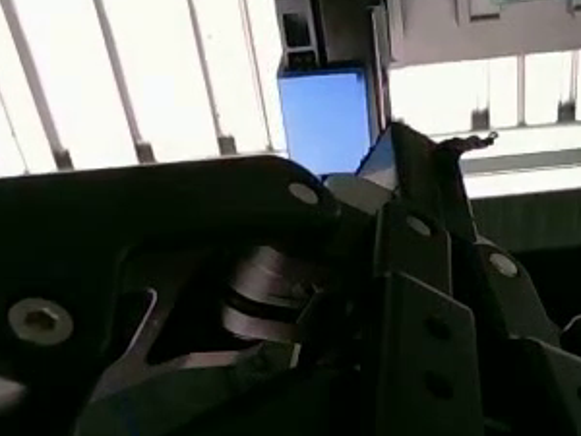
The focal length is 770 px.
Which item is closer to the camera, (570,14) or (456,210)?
(456,210)

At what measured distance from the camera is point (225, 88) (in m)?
0.354

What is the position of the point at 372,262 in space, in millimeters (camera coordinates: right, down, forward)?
(12, 6, 109)

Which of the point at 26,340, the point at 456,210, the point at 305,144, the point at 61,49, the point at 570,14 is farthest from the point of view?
the point at 61,49

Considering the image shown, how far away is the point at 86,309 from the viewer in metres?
0.079

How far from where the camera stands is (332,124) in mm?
185

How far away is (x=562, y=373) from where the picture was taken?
9.3cm

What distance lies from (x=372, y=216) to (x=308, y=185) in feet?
0.048

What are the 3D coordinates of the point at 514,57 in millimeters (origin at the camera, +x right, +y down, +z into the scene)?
(99, -71, 333)

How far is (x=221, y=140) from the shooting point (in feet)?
1.212

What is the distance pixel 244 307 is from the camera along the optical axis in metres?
0.111

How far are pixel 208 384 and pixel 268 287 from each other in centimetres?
1.9

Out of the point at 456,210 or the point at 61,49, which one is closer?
the point at 456,210

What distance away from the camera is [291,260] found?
11.1 cm

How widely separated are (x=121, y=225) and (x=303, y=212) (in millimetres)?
28

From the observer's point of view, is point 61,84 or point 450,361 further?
point 61,84

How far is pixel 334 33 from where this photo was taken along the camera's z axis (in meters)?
0.178

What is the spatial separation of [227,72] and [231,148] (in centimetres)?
3.9

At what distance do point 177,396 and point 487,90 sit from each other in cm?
28.3

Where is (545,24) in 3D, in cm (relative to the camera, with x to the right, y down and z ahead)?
(10.8, -8.2, 31.7)

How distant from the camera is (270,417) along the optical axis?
7.9 centimetres

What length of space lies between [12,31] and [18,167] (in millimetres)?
69

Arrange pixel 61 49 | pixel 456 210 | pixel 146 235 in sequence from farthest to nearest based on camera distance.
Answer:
pixel 61 49 → pixel 456 210 → pixel 146 235
